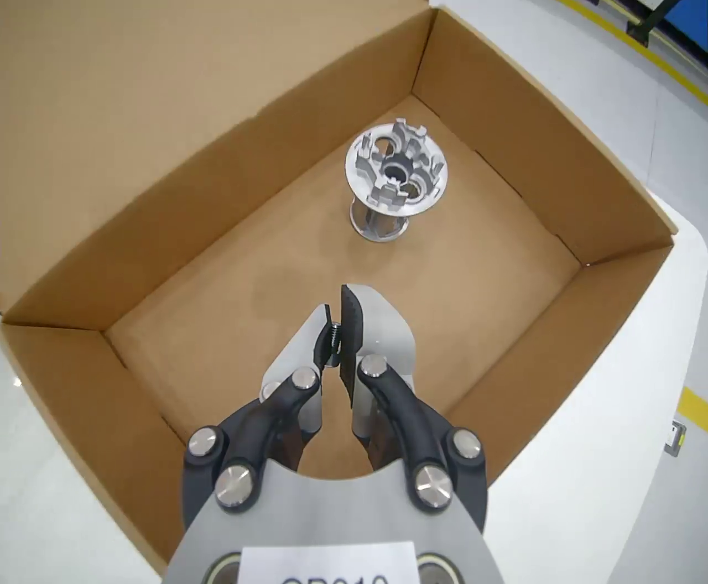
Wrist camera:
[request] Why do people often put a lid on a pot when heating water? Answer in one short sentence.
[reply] A lid keeps the heat in so the water boils faster.
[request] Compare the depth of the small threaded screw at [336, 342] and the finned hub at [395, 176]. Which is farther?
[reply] The finned hub
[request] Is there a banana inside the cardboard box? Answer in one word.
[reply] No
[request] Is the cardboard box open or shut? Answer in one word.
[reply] Open
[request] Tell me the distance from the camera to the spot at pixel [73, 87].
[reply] 12.6cm
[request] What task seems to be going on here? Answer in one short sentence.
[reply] A robotic gripper seems to be handling small metal parts in a cardboard box.
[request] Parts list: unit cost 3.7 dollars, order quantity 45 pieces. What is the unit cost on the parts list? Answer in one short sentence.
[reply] The unit cost is 3.7 dollars.
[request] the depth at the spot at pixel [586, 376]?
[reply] 18.0cm
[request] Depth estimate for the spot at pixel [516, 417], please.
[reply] 12.9cm
